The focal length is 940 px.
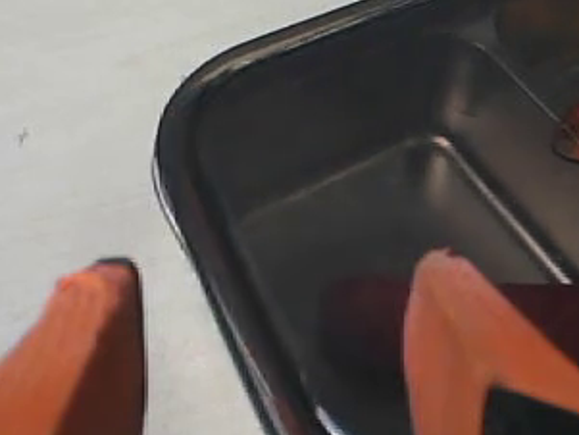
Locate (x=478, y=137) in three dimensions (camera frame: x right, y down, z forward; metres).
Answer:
(0.066, -0.028, 0.335)

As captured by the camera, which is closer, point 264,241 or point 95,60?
point 264,241

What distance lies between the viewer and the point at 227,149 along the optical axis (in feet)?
1.006

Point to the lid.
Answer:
(520, 179)

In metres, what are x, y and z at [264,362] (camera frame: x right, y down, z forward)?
(-0.006, 0.036, 0.245)

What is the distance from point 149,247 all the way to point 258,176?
0.048 meters

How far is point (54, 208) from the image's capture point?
345 mm

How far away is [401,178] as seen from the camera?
338 millimetres

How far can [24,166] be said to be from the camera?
0.355 m

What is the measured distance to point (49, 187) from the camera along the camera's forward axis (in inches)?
13.78

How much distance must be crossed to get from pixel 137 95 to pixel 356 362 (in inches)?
5.78

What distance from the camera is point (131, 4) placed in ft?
1.334

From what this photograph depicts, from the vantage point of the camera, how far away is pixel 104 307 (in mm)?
101

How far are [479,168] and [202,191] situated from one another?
107 mm

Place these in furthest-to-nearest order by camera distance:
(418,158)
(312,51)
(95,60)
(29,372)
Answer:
(95,60), (418,158), (312,51), (29,372)

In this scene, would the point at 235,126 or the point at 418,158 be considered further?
the point at 418,158

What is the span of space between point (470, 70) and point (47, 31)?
7.16 inches

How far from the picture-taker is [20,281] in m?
0.328
